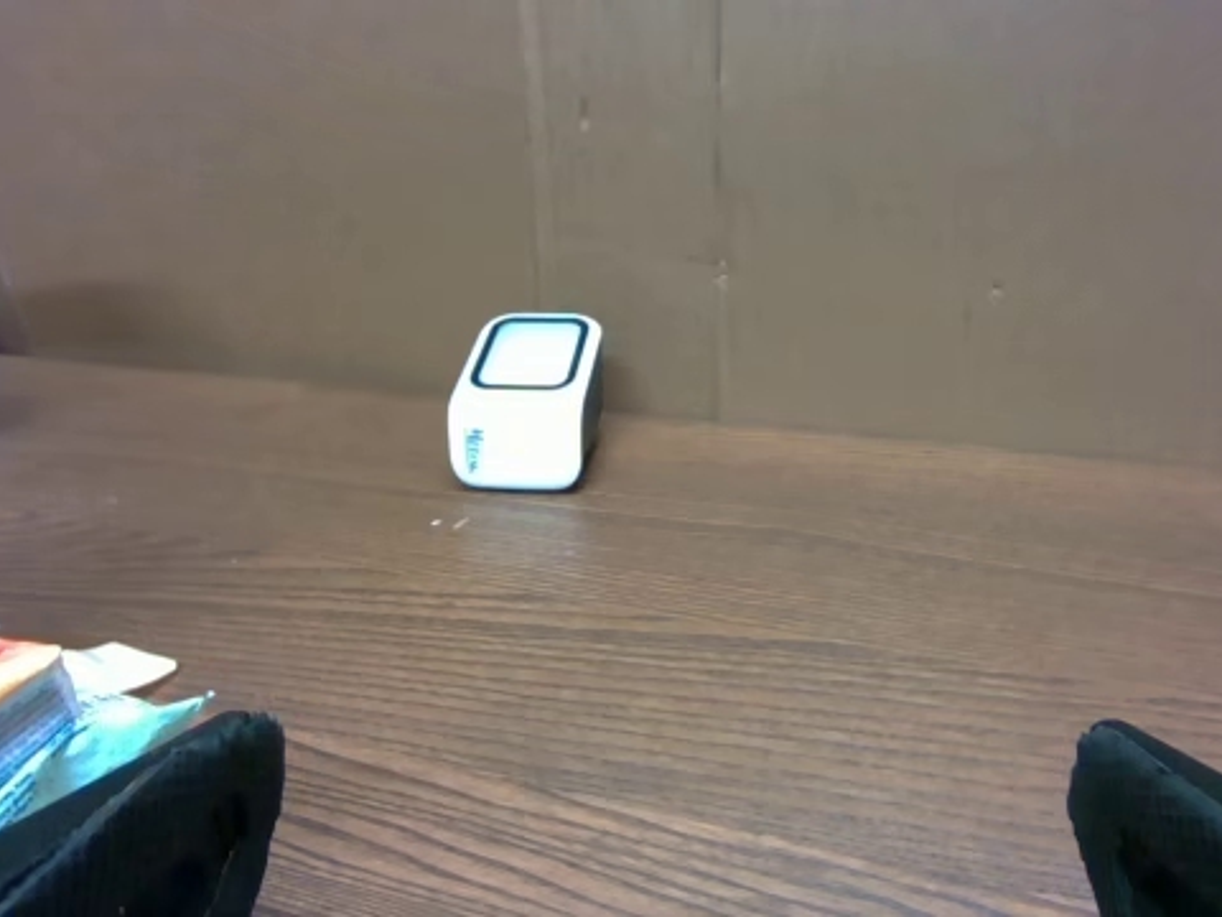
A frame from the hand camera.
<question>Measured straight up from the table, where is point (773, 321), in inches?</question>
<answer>roughly 3.3 inches</answer>
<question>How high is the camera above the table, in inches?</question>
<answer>roughly 10.1 inches</answer>
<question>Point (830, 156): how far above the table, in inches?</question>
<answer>roughly 7.8 inches</answer>
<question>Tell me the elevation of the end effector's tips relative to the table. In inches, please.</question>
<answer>roughly 7.3 inches</answer>
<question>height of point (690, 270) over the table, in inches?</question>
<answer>roughly 4.6 inches</answer>
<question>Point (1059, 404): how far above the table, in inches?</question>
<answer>roughly 1.5 inches</answer>
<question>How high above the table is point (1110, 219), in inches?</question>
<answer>roughly 6.4 inches</answer>
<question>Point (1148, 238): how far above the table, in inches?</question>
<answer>roughly 6.0 inches</answer>
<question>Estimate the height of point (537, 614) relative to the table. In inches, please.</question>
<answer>roughly 0.0 inches</answer>
